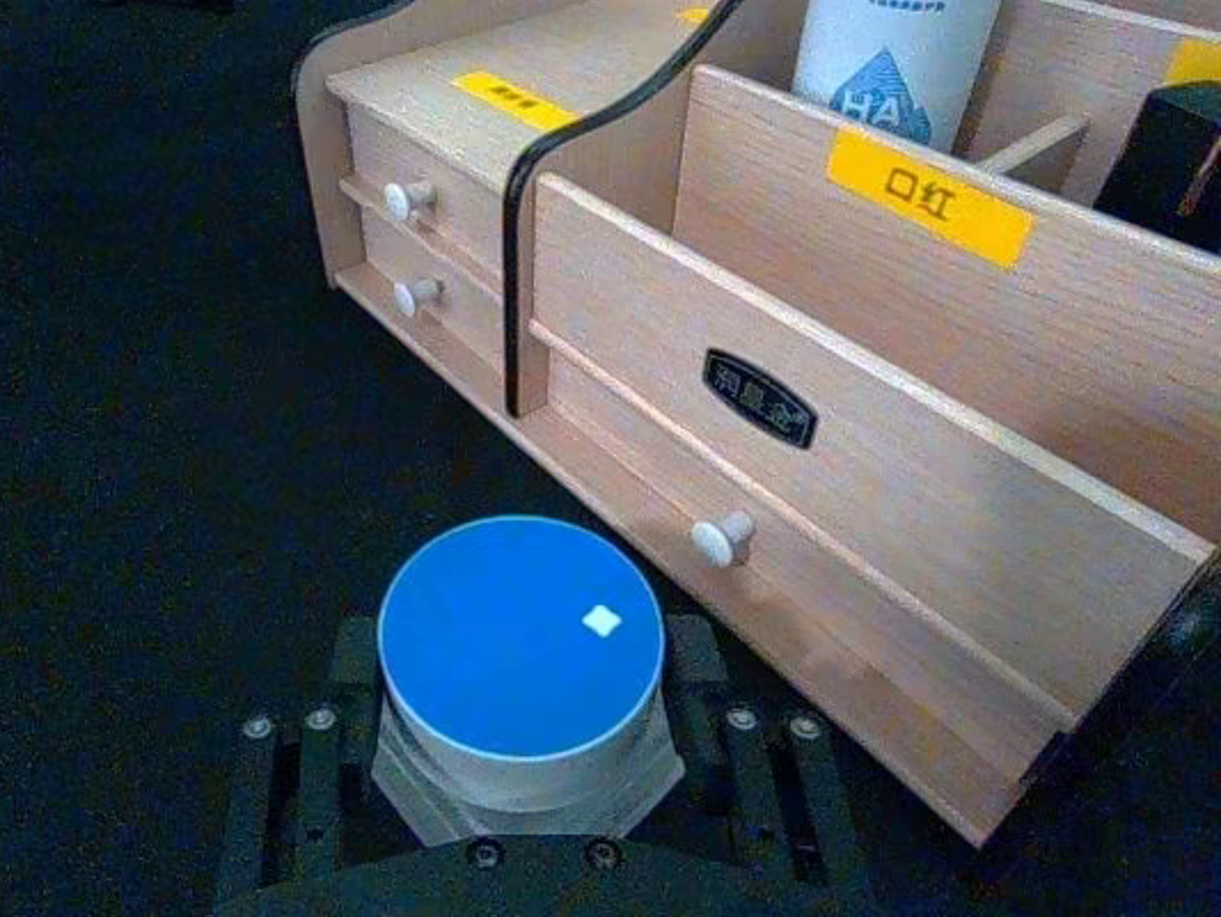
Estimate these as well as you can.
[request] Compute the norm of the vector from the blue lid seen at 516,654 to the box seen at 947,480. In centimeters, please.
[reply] I'd say 9 centimeters.
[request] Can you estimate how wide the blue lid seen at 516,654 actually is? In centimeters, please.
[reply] Looks like 5 centimeters.
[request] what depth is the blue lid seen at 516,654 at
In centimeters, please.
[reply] Estimated at 15 centimeters.
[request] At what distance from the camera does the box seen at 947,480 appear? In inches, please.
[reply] It's roughly 7 inches from the lens.
